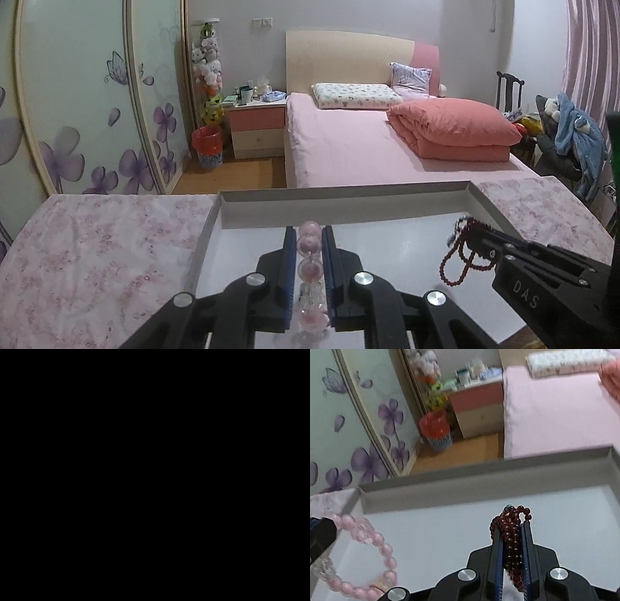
The distance from the camera to point (x=365, y=436) minus the distance to point (x=469, y=529) comes out to 48.4 inches.
Point (x=551, y=565) sits 3.2 inches from the camera.
The depth of point (x=494, y=401) is 68.2 inches.
The real-world distance between point (x=616, y=508) and point (x=469, y=529) is approximately 5.6 inches.
Of point (x=616, y=508) and point (x=489, y=509), the one with the larger depth is point (x=489, y=509).
Looking through the camera, point (x=364, y=561) is about 9.0 inches away.
